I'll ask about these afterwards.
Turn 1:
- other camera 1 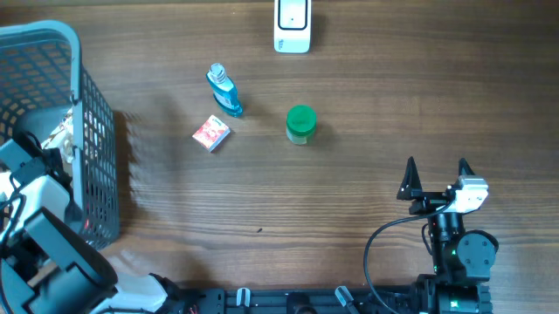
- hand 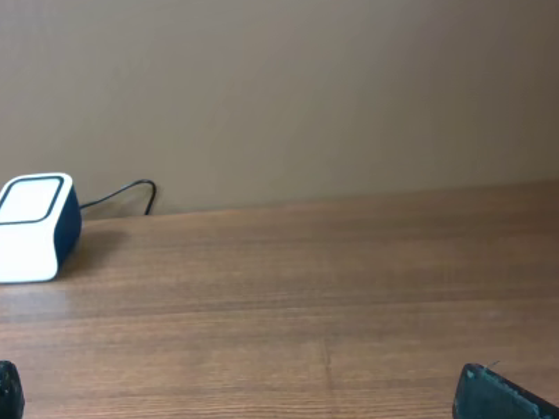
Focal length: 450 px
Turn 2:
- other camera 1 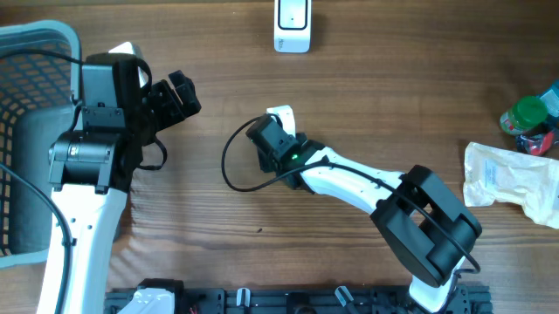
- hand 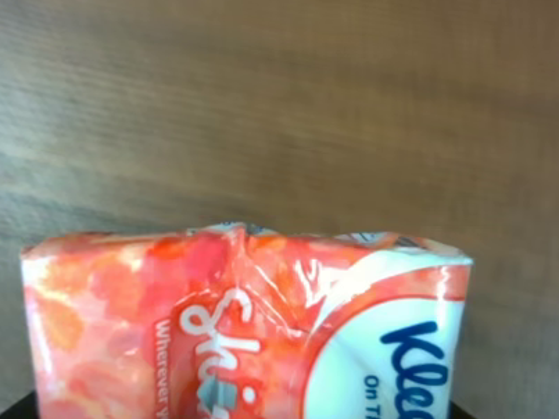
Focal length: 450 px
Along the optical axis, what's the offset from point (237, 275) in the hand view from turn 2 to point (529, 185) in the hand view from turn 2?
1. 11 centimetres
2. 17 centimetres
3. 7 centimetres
3.
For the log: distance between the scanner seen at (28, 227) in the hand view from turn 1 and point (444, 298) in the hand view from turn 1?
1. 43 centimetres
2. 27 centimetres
1.
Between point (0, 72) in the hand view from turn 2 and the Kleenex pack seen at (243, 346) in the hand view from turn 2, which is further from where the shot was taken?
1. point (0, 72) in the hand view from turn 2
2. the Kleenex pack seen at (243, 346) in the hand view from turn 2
1.
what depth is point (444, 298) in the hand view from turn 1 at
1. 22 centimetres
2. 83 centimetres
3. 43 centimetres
3.
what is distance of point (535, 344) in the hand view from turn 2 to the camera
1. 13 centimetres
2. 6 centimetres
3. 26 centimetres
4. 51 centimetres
1.
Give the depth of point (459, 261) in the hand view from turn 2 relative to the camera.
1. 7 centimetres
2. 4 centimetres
1.
